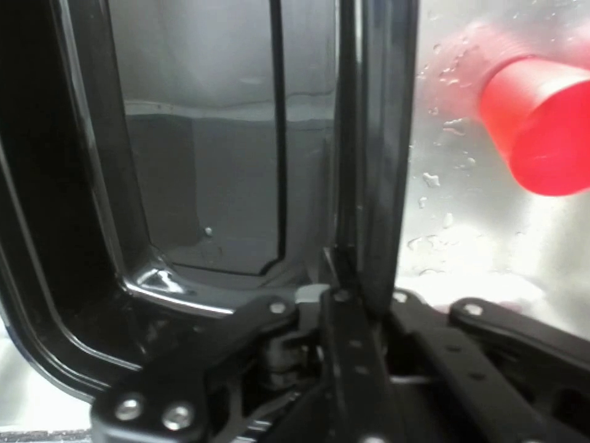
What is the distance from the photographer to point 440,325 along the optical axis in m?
0.110

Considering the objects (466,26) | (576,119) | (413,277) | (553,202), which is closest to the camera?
(576,119)

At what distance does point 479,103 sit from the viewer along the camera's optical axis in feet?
1.123

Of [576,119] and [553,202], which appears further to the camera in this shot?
[553,202]

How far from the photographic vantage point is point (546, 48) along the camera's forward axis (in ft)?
1.057

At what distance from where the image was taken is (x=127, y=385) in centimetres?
8.8

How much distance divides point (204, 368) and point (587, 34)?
13.53 inches

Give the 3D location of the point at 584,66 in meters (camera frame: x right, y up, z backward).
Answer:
(0.198, 0.107, -0.324)

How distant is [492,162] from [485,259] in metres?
0.100

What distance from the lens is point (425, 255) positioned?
0.424m

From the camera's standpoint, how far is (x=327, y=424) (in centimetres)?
8.4

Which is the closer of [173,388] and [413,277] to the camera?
[173,388]

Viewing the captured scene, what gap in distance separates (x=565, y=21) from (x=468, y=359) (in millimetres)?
305

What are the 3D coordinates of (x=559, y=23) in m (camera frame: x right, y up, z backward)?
(0.175, 0.132, -0.313)

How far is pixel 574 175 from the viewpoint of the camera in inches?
11.03

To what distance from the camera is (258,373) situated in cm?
12.3

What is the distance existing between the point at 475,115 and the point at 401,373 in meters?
0.282
